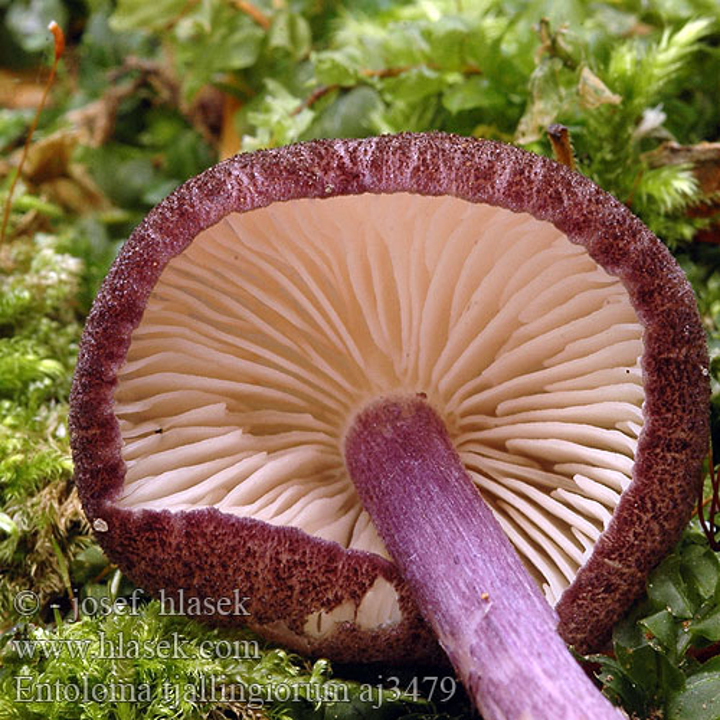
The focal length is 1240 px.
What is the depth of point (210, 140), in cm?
12.8
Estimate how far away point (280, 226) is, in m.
0.072
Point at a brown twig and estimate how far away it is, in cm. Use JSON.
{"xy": [562, 144], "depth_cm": 8.5}
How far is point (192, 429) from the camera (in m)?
0.078
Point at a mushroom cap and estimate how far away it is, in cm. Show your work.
Location: (317, 560)
Edge pixels: (75, 461), (702, 336)
Apparent span = √((702 - 75)² + (461 - 336)²) = 639 px
True span ≈ 3.7 cm
Depth = focal length × true span / apparent span = 1240 × 3.7 / 639 = 7.2 cm
